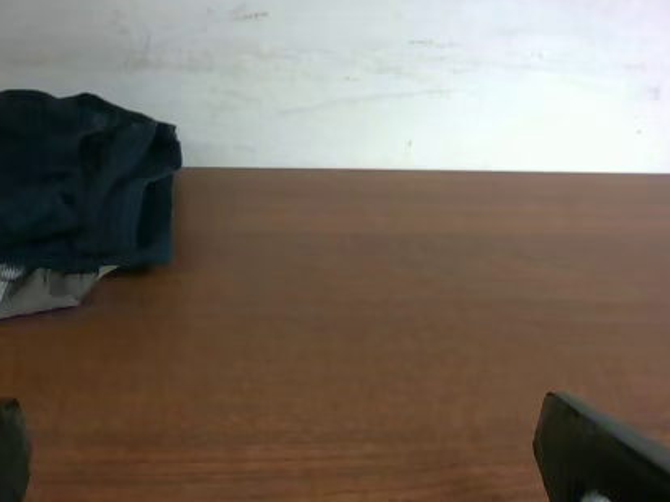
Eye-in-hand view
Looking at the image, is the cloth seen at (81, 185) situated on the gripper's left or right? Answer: left
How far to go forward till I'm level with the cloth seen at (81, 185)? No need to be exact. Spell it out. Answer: thirty-one centimetres
